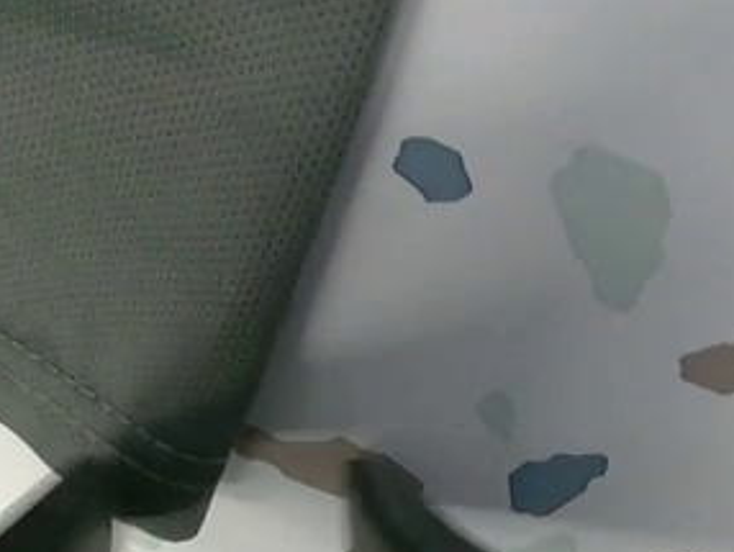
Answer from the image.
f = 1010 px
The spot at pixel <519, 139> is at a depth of 11.8cm.
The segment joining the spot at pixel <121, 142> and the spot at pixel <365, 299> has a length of 3.7cm.
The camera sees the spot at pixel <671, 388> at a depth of 13.0cm.
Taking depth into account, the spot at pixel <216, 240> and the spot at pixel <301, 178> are 1.5cm apart.
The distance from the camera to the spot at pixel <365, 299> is 13.4cm.
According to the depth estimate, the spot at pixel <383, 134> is 12.2cm from the camera.
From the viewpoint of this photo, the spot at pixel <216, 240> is 12.9cm away.
